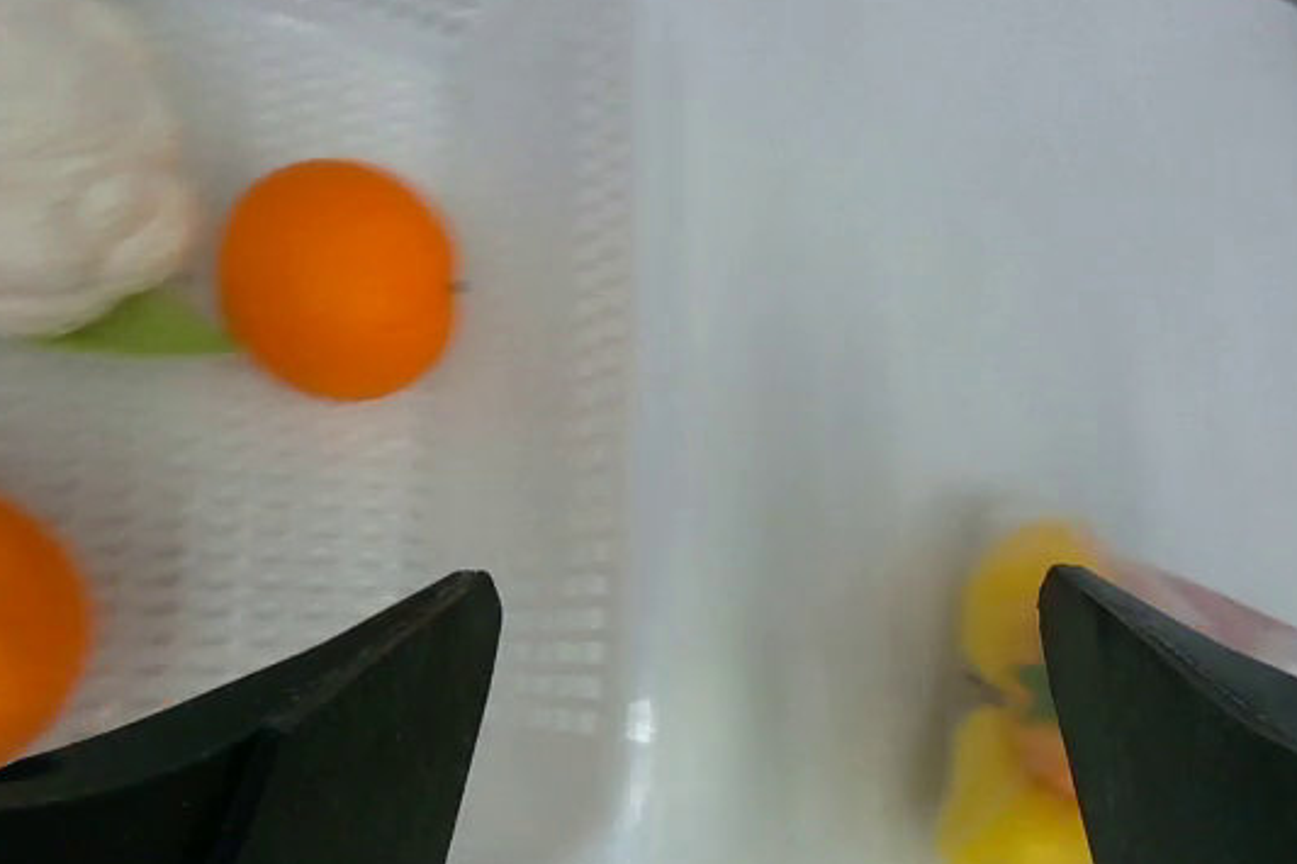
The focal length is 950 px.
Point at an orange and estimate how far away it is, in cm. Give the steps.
Pixel: (339, 256)
Opposite edges: (337, 161), (337, 397)
Apparent span = 397 - 161 = 236 px
True span ≈ 7.2 cm
Distance = focal length · true span / apparent span = 950 · 7.2 / 236 = 29.0 cm
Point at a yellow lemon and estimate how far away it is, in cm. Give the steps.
Pixel: (998, 634)
Opposite edges: (973, 665), (1069, 524)
Apparent span = √((1069 - 973)² + (665 - 524)²) = 171 px
True span ≈ 8.2 cm
Distance = focal length · true span / apparent span = 950 · 8.2 / 171 = 45.6 cm
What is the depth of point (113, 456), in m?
0.305
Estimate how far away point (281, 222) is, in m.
0.276
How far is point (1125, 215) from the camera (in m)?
0.589
